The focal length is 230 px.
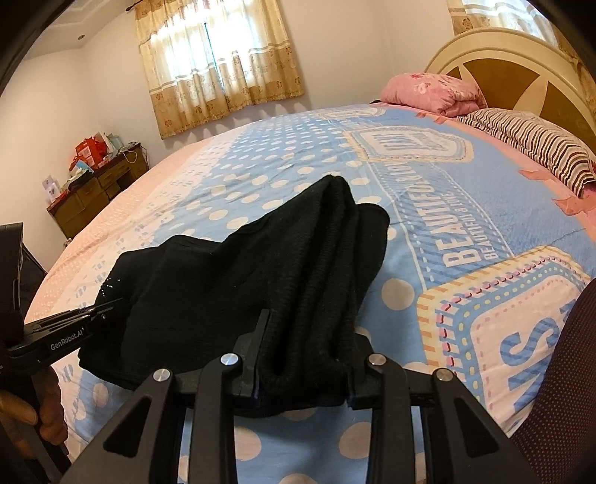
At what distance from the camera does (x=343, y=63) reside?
1.557m

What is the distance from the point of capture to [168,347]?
0.472ft

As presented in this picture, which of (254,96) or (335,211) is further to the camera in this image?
(254,96)

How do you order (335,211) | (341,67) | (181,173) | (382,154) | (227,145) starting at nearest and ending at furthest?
(335,211), (382,154), (181,173), (227,145), (341,67)

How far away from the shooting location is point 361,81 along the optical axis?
166.6 cm

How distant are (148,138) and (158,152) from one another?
0.209 metres

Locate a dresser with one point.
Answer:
[97,186]

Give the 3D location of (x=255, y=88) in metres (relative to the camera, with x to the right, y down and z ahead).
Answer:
(-0.410, -1.567, 1.688)

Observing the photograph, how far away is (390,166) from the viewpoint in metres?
0.364

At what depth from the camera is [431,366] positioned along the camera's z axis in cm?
13.7

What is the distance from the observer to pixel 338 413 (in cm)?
13.4

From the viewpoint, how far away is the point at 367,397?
0.198ft

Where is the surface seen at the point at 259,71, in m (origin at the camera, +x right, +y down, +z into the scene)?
(-0.376, -1.709, 1.584)

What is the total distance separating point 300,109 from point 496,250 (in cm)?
224.2

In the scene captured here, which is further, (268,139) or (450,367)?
(268,139)

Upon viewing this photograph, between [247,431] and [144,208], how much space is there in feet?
1.852

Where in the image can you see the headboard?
(521, 70)

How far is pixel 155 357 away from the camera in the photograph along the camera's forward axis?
0.139 metres

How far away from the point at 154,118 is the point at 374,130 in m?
2.413
